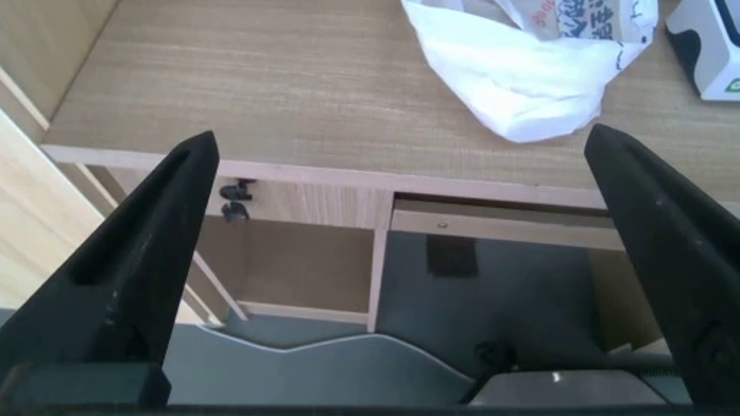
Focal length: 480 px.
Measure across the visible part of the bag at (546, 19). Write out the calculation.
Physical size ≈ 21.6 cm
Edge pixels: (409, 19), (656, 19)
Size in pixels = 656 − 409 = 247 px
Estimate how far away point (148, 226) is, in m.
0.094
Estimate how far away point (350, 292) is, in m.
0.954
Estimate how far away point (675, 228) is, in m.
0.091
